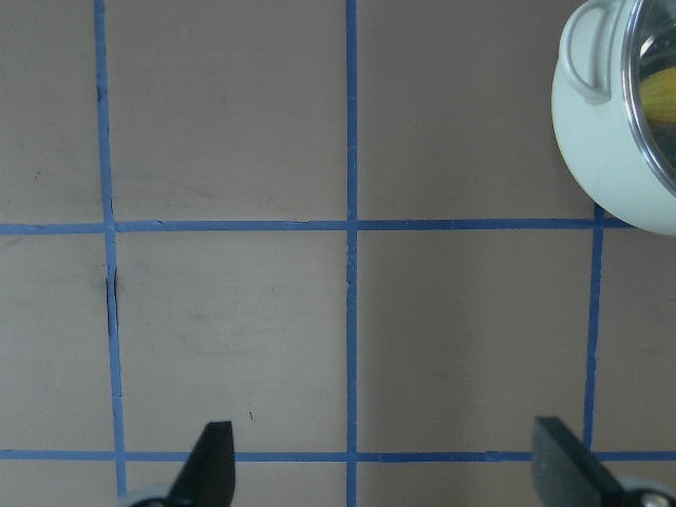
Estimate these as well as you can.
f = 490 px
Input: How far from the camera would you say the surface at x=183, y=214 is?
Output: roughly 48cm
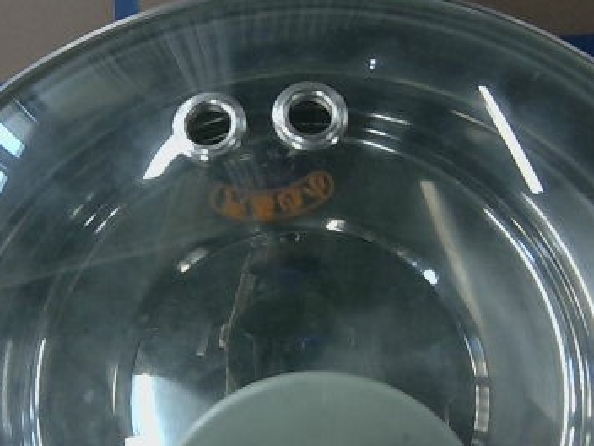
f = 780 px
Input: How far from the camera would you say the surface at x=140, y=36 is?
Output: roughly 20cm
